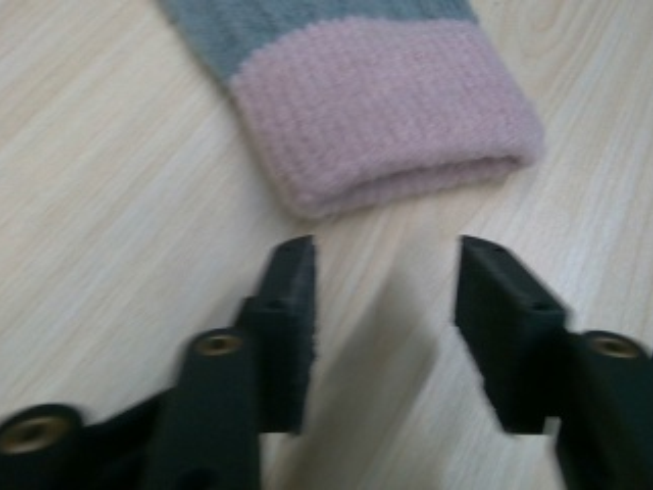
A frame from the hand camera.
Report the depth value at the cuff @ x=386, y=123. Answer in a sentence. In this image, the depth of the cuff @ x=386, y=123 is roughly 12.2 centimetres.
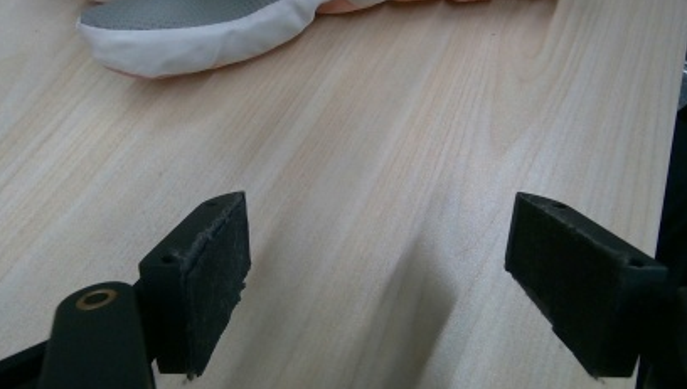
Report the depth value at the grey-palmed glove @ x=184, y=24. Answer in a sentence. In this image, the depth of the grey-palmed glove @ x=184, y=24 is roughly 12.3 centimetres.
